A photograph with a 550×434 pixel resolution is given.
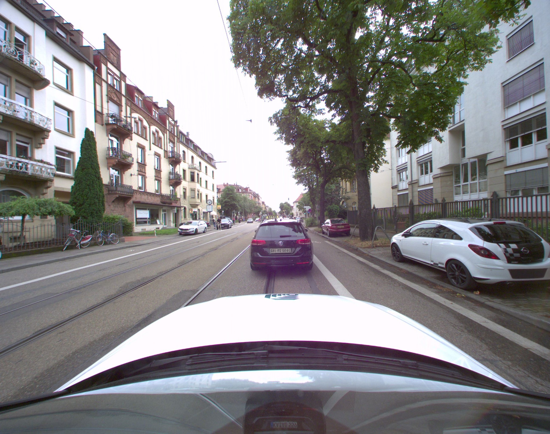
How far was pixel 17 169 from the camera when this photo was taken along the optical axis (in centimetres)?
1263

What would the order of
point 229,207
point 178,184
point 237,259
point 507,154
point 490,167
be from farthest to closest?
1. point 229,207
2. point 178,184
3. point 490,167
4. point 507,154
5. point 237,259

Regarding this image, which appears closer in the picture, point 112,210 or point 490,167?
point 490,167

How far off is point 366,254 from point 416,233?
8.44 feet

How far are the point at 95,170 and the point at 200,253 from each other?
10.4m

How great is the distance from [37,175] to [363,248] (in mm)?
20631

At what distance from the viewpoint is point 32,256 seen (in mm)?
9239

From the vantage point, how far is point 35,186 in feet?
47.1

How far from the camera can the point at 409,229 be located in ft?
21.0

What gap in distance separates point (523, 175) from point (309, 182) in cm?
2051

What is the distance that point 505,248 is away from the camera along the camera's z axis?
398cm

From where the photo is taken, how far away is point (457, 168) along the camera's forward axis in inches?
728

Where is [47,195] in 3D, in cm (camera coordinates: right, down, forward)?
(-1691, -149, 1504)

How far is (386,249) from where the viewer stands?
29.4ft

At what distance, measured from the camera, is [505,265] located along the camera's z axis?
12.8 ft

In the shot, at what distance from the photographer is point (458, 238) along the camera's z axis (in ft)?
14.9

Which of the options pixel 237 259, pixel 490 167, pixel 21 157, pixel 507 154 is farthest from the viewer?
pixel 21 157

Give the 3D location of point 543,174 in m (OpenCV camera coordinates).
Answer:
(14.63, -2.23, 11.37)

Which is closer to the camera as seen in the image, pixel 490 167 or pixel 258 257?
pixel 258 257

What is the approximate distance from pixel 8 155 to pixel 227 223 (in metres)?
22.2

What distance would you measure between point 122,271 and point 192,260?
6.76 feet

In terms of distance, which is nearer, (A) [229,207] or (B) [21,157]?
(B) [21,157]

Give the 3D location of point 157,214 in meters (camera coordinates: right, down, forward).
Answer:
(-19.21, -0.12, 32.66)
